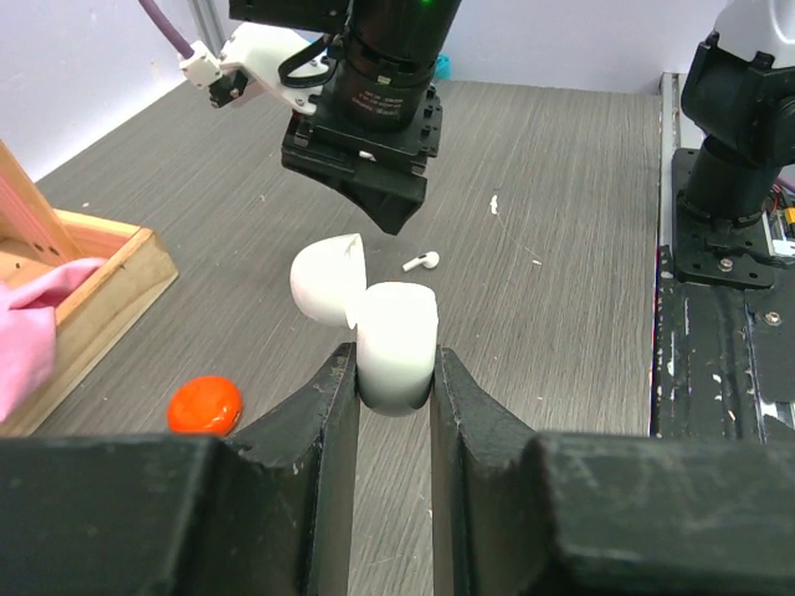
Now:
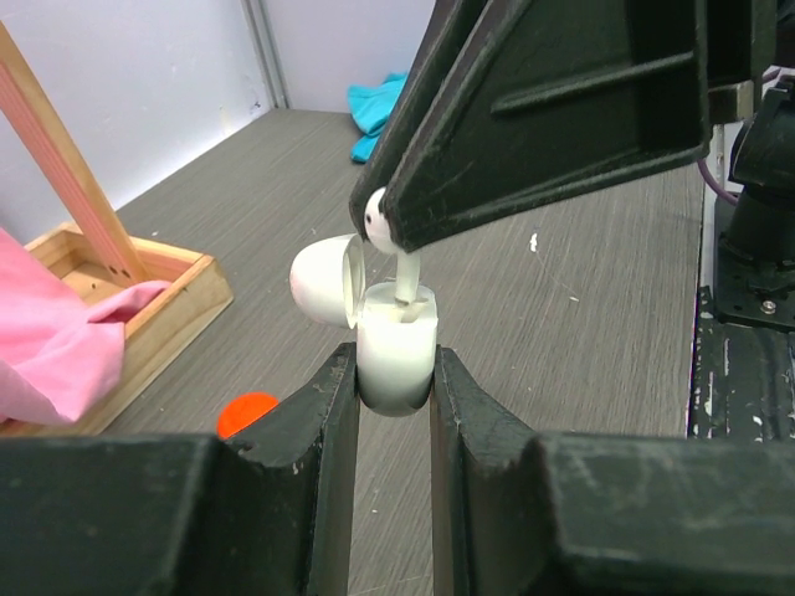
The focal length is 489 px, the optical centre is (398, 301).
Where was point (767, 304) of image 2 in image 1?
[724, 262]
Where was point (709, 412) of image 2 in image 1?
[672, 373]
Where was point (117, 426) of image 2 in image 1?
[55, 420]
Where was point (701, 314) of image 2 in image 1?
[661, 274]
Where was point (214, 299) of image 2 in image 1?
[156, 276]
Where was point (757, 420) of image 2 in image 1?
[716, 378]
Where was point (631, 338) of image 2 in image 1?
[595, 300]
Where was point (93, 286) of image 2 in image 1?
[17, 265]
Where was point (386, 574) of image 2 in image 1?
[357, 558]
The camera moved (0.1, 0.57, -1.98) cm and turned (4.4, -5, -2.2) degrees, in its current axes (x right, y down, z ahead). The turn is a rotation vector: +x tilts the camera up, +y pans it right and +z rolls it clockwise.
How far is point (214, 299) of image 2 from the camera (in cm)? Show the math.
Match in image 1: (156, 276)
Lens distortion: small
Without the rotation = (156, 276) rotated by (-4.4, 5, 2.2) degrees = (208, 306)
Parallax in y = 306 − 299 = 7 px, too small to triangulate
Estimated depth ≈ 45.9 cm
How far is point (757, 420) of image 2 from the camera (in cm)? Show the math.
Match in image 1: (716, 378)
Lens distortion: small
Without the rotation = (716, 378) rotated by (-4.4, 5, 2.2) degrees = (782, 437)
Parallax in x = 782 − 757 = 25 px
Pixels from centre = 782 − 398 = 384 px
Depth = (focal length × move right − pixels from centre × move ahead) / parallax = (489 × 0.1 − 384 × (-1.98)) / 25 = (48.9 − (-760.32)) / 25 = 809.22 / 25 = 32.4 cm
